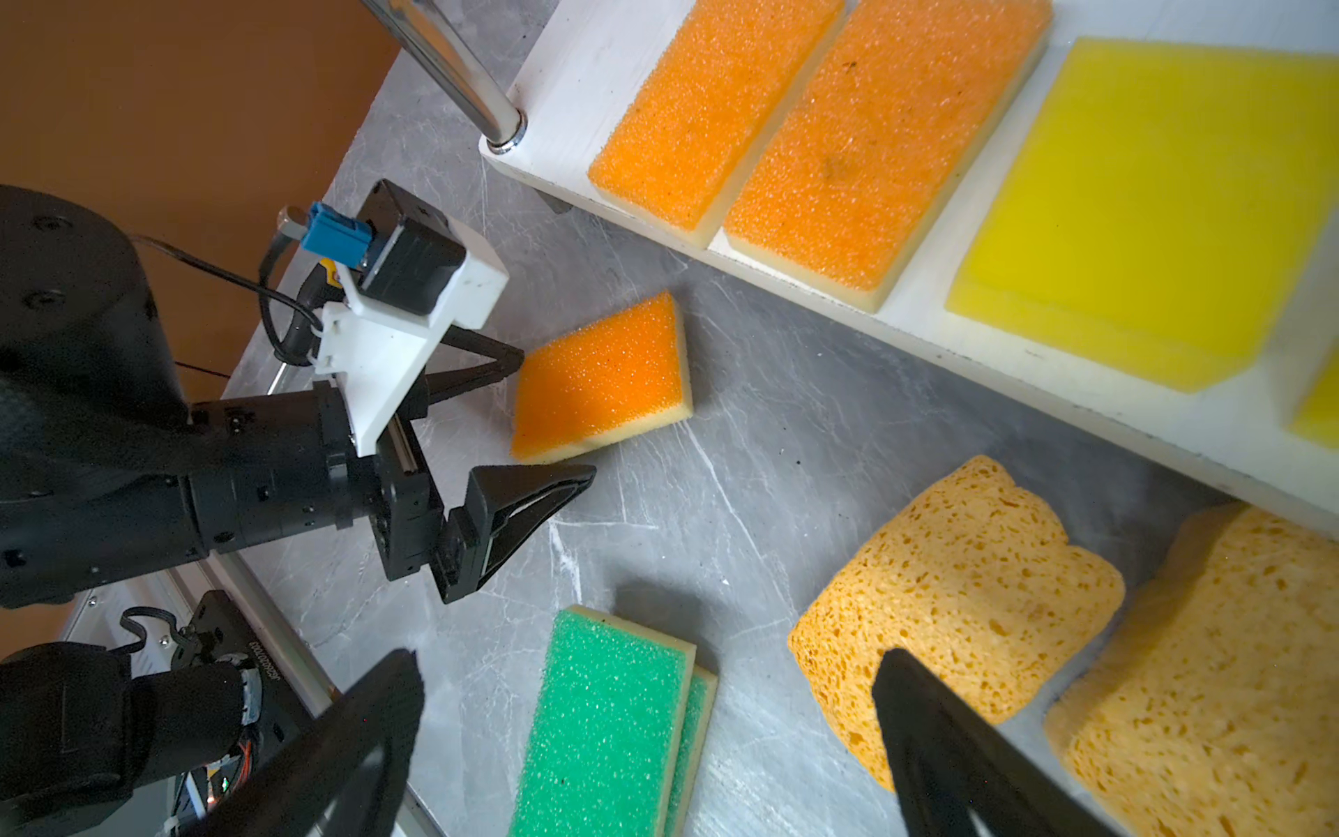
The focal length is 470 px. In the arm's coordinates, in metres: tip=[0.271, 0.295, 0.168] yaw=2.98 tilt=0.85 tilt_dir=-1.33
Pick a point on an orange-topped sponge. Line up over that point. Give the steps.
Orange-topped sponge: pixel (602, 388)
Spot straight below the gripper: (778, 603)
Gap right in the image ≈ -0.088 m
Gap up in the image ≈ 0.109 m
Image right, in the arm's axes = (cos(yaw), sin(yaw)) = (cos(2.98), sin(2.98)) = (-0.987, 0.161)
Image up, in the arm's axes = (-sin(yaw), cos(yaw)) = (-0.161, -0.987)
Move = gap right × image right + gap up × image up = -0.088 × (-0.987, 0.161) + 0.109 × (-0.161, -0.987) = (0.069, -0.122) m
Target = tip + move = (0.271, 0.295) + (0.069, -0.122) = (0.340, 0.173) m
Distance to move = √(0.069² + (-0.122)²) = 0.140 m
Lined up to begin with (within 0.02 m)? 0.140 ≥ 0.02, so no
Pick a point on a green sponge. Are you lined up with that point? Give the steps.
Green sponge: pixel (602, 754)
Spot straight below the gripper: (778, 603)
Gap right in the image ≈ -0.074 m
Gap up in the image ≈ -0.057 m
Image right, in the arm's axes = (cos(yaw), sin(yaw)) = (cos(2.98), sin(2.98)) = (-0.987, 0.161)
Image up, in the arm's axes = (-sin(yaw), cos(yaw)) = (-0.161, -0.987)
Move = gap right × image right + gap up × image up = -0.074 × (-0.987, 0.161) + (-0.057) × (-0.161, -0.987) = (0.082, 0.044) m
Target = tip + move = (0.271, 0.295) + (0.082, 0.044) = (0.353, 0.339) m
Distance to move = √(0.082² + 0.044²) = 0.093 m
Lined up (within 0.02 m)? 0.093 ≥ 0.02, so no
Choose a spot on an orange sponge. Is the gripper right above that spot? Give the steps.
Orange sponge: pixel (671, 167)
Spot straight below the gripper: (778, 603)
Gap right in the image ≈ -0.018 m
Gap up in the image ≈ 0.179 m
Image right, in the arm's axes = (cos(yaw), sin(yaw)) = (cos(2.98), sin(2.98)) = (-0.987, 0.161)
Image up, in the arm's axes = (-sin(yaw), cos(yaw)) = (-0.161, -0.987)
Move = gap right × image right + gap up × image up = -0.018 × (-0.987, 0.161) + 0.179 × (-0.161, -0.987) = (-0.011, -0.180) m
Target = tip + move = (0.271, 0.295) + (-0.011, -0.180) = (0.260, 0.115) m
Distance to move = √((-0.011)² + (-0.180)²) = 0.180 m
Lined up (within 0.02 m)? 0.180 ≥ 0.02, so no
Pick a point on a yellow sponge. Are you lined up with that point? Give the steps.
Yellow sponge: pixel (1146, 239)
Spot straight below the gripper: (778, 603)
Gap right in the image ≈ 0.126 m
Gap up in the image ≈ 0.100 m
Image right, in the arm's axes = (cos(yaw), sin(yaw)) = (cos(2.98), sin(2.98)) = (-0.987, 0.161)
Image up, in the arm's axes = (-sin(yaw), cos(yaw)) = (-0.161, -0.987)
Move = gap right × image right + gap up × image up = 0.126 × (-0.987, 0.161) + 0.100 × (-0.161, -0.987) = (-0.140, -0.078) m
Target = tip + move = (0.271, 0.295) + (-0.140, -0.078) = (0.131, 0.217) m
Distance to move = √((-0.140)² + (-0.078)²) = 0.160 m
Lined up (within 0.02 m)? 0.160 ≥ 0.02, so no
